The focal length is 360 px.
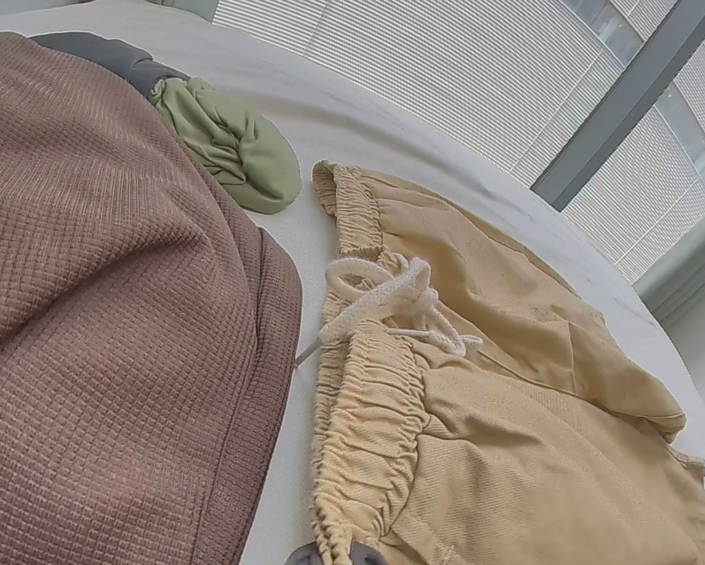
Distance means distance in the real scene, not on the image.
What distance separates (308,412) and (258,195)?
0.501 ft

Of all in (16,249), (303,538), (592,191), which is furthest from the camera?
(592,191)

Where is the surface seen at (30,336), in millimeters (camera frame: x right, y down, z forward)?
(-88, 10, 75)

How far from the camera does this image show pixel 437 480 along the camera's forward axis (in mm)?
94

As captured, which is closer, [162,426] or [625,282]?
[162,426]

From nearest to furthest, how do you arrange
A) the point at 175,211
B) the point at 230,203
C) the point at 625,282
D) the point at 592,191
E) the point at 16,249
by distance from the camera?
the point at 16,249
the point at 175,211
the point at 230,203
the point at 625,282
the point at 592,191

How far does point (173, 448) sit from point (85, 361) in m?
0.037

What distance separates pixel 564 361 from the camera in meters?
0.255

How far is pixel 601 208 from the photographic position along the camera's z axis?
1365 mm

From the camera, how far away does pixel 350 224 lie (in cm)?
22.3

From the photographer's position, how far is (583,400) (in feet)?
0.853

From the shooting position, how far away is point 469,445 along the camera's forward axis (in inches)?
4.08

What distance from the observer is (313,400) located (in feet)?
0.487

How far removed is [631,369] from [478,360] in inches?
7.29

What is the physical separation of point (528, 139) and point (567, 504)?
1.492 meters

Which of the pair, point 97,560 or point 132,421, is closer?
point 97,560

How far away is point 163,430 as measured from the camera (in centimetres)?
9.1

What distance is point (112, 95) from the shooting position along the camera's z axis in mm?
173

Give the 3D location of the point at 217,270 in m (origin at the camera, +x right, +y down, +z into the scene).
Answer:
(-0.054, -0.006, 0.139)

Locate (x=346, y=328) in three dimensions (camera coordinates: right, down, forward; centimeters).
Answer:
(-0.2, 1.8, 13.9)

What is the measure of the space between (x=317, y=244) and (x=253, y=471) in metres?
0.159

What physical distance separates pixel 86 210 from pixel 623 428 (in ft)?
1.324

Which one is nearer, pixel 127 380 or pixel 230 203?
pixel 127 380
